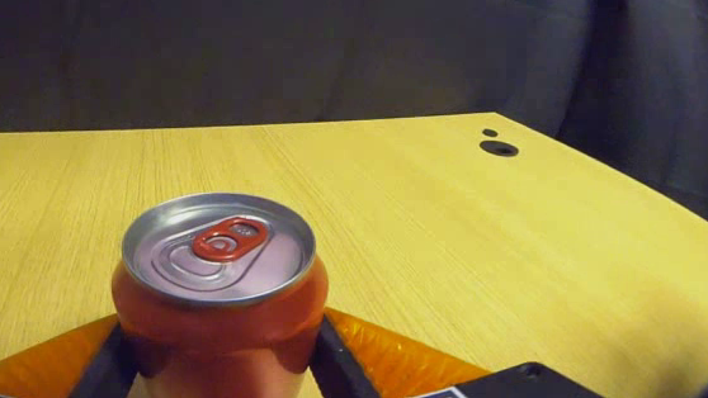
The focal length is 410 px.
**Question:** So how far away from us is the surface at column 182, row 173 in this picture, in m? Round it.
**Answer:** Around 0.36 meters.

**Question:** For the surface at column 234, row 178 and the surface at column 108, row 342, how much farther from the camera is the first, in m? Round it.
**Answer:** Around 0.27 meters.

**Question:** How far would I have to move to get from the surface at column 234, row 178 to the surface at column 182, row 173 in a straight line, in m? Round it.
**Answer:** Around 0.05 meters.

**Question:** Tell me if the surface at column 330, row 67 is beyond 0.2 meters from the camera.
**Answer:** Yep.

